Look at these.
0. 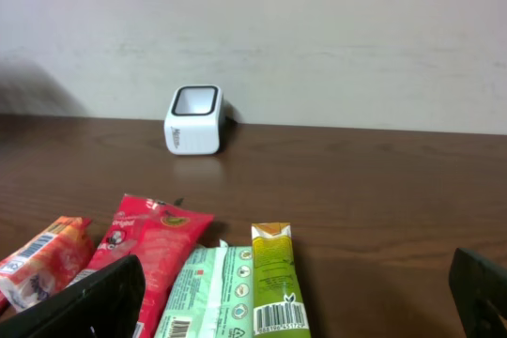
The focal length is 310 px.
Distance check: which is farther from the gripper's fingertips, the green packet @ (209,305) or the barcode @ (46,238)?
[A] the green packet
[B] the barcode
[B] the barcode
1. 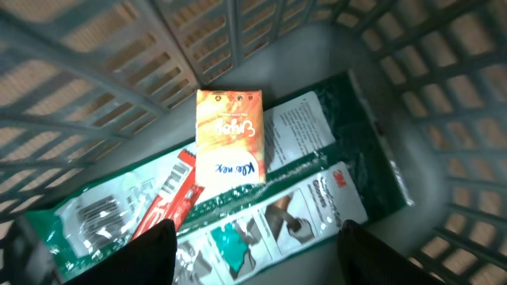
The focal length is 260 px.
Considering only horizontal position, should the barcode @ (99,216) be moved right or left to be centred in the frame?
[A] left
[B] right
[B] right
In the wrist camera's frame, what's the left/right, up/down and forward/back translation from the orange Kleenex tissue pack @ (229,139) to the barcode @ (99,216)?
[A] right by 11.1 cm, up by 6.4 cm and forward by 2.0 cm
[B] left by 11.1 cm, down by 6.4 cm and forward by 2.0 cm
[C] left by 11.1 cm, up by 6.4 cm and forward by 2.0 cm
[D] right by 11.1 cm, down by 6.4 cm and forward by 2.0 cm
[B] left by 11.1 cm, down by 6.4 cm and forward by 2.0 cm
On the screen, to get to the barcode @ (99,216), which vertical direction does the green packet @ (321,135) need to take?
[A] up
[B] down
[B] down
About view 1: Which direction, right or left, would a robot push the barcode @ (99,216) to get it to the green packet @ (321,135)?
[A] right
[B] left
[A] right
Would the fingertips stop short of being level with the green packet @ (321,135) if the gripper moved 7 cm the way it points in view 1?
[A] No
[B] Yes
[B] Yes
